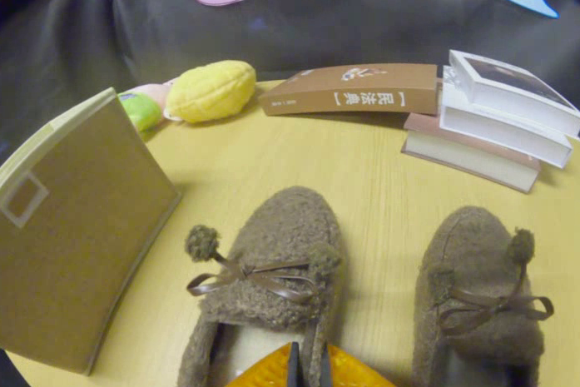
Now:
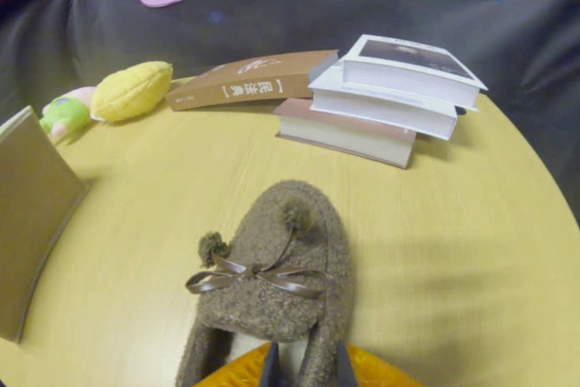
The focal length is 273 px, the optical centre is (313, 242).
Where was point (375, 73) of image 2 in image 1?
[498, 97]
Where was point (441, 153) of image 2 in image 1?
[549, 179]
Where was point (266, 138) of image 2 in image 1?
[391, 153]
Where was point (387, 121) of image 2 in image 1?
[512, 147]
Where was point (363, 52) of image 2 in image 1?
[480, 74]
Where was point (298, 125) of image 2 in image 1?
[428, 142]
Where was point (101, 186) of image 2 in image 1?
[199, 194]
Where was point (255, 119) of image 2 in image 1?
[371, 132]
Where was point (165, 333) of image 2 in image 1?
hidden
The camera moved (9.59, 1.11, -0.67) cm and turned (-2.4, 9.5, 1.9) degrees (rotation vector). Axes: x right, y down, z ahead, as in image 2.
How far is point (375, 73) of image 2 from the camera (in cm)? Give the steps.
Match in image 1: (498, 97)
Lens distortion: too large to triangulate
Depth ≈ 23.6 cm
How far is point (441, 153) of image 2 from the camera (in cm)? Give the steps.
Match in image 1: (549, 179)
Lens distortion: too large to triangulate
Depth ≈ 27.8 cm
